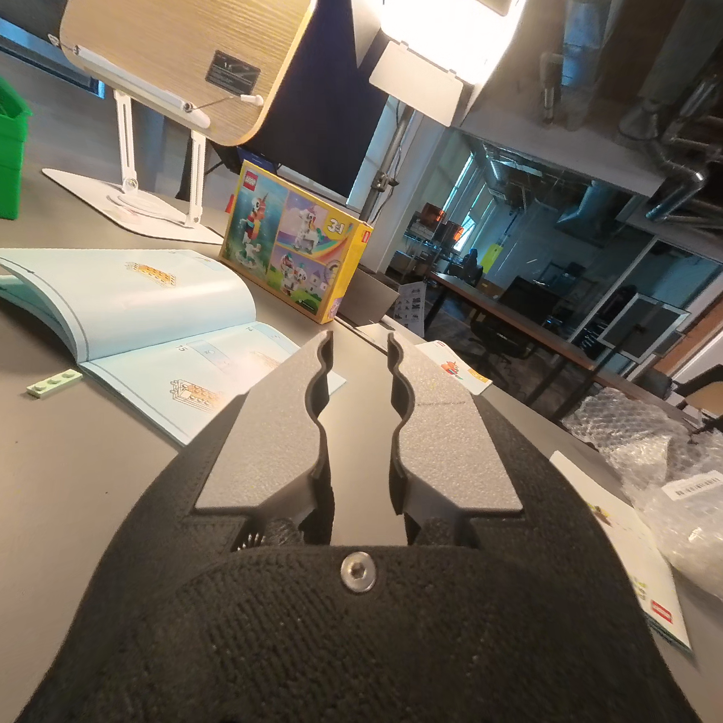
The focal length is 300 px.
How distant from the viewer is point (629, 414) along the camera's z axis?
423 millimetres

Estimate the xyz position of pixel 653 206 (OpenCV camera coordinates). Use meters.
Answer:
(3.928, -2.087, 4.075)

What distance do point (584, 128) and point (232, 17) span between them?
5.120 meters

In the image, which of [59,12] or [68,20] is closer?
[68,20]

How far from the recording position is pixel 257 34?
0.384m

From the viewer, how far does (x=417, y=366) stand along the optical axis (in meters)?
0.108

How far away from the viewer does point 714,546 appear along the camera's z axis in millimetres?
260

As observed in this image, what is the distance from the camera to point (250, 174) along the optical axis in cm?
40.4

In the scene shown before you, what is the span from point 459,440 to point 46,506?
17.3cm

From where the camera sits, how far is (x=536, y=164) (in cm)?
478.2

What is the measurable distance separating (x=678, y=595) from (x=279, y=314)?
0.482 metres

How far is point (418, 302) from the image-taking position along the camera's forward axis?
239.8 centimetres

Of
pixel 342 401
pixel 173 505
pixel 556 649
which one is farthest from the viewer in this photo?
pixel 342 401

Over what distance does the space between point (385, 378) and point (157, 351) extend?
0.766 feet

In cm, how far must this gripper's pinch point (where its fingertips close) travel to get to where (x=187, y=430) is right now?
12.6

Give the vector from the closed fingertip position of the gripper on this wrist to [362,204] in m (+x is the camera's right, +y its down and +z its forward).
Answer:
(0.015, -2.462, 4.623)

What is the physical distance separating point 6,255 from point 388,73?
67.1 cm

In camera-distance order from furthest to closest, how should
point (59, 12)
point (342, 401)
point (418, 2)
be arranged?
point (59, 12) → point (418, 2) → point (342, 401)

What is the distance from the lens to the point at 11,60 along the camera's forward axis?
1.690 metres

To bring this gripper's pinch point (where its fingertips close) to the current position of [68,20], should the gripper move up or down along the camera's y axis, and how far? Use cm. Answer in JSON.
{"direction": "up", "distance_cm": 46.5}

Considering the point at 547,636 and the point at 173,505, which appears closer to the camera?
the point at 547,636

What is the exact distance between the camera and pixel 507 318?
202.9 cm

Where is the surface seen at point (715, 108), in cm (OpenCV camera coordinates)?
(339.5, -242.7, 291.1)

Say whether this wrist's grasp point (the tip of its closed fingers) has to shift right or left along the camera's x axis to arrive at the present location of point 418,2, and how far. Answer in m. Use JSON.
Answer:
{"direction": "right", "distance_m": 0.077}

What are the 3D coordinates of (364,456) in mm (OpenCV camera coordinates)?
(2, 76, 241)

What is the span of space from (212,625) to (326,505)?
15.0 centimetres

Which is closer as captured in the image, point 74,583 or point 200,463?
point 200,463
